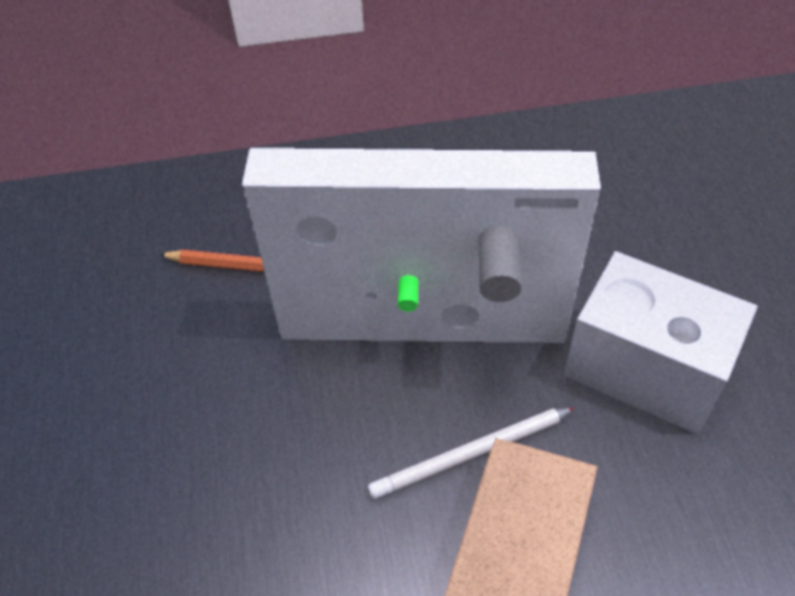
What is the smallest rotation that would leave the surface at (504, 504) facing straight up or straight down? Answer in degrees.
0 degrees
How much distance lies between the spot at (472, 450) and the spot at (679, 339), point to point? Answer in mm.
122 mm
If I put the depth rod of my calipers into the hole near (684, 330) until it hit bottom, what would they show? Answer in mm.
15 mm
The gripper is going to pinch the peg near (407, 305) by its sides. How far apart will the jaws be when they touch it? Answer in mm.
10 mm
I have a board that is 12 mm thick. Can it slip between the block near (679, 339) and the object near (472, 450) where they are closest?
yes
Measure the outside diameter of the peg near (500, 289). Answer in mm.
20 mm
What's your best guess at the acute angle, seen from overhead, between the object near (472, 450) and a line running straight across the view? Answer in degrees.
23 degrees
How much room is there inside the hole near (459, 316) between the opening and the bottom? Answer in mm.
11 mm
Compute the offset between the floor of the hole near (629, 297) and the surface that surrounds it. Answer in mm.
4 mm
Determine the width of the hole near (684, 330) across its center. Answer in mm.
17 mm
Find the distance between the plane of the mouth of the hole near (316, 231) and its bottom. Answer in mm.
8 mm
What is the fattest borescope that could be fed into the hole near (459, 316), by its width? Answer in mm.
21 mm
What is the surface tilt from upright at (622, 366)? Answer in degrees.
0 degrees
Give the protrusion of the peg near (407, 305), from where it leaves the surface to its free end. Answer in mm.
16 mm
